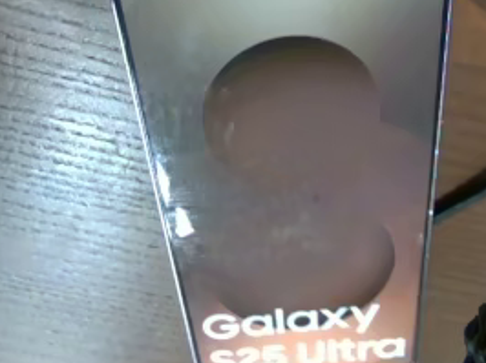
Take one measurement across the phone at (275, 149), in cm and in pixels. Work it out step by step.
Physical size: about 7.5 cm
Opposite edges: (151, 166), (439, 129)
Apparent size = sqrt((439 - 151)^2 + (166 - 129)^2) = 290 px
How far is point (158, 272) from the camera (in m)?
0.193
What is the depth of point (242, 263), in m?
0.175
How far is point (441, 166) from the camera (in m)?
0.174
